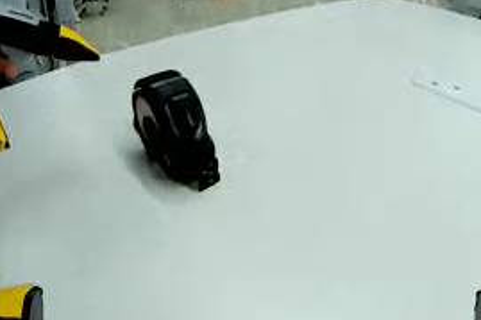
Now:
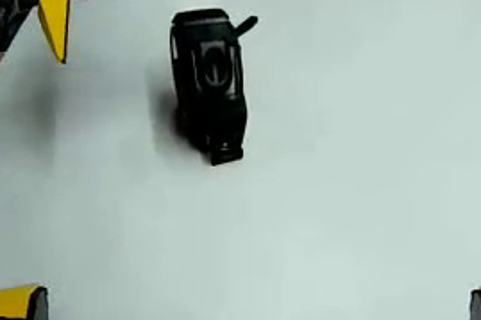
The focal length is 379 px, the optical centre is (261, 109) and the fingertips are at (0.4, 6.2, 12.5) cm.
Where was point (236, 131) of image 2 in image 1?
[210, 160]
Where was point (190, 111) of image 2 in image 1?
[172, 153]
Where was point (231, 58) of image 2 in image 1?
[195, 104]
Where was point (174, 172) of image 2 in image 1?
[170, 205]
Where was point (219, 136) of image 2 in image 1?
[200, 167]
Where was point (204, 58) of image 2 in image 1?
[178, 107]
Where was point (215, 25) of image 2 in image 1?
[177, 82]
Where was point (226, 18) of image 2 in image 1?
[179, 76]
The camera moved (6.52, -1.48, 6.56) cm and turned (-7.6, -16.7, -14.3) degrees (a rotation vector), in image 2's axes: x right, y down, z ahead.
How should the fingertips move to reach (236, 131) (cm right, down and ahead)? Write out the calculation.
Match in image 1: (210, 160)
Lens distortion: small
Corrected for the turn = (210, 160) rotated by (7.6, 16.7, 14.3) degrees = (316, 109)
Shift in x = 316 - 236 = 80 px
Pixels from centre = 316 - 261 = 55 px
Depth = (focal length * move right - pixels from centre * move ahead) / shift = (379 * 6.52 - 55 * 6.56) / 80 = (2471.08 - 360.8) / 80 = 2110.28 / 80 = 26.4 cm
Right of the camera = (x - centre x) * depth / focal length = (236 - 261) * 26.4 / 379 = -1.7 cm
Down from the camera = (y - centre y) * depth / focal length = (131 - 109) * 26.4 / 379 = 1.5 cm
From the fingertips = (right, down, depth) - fingertips = (-1.7, 1.5, 26.4) - (0.4, 6.2, 12.5) = (-2.1, -4.7, 13.9) cm
Between the fingers? no
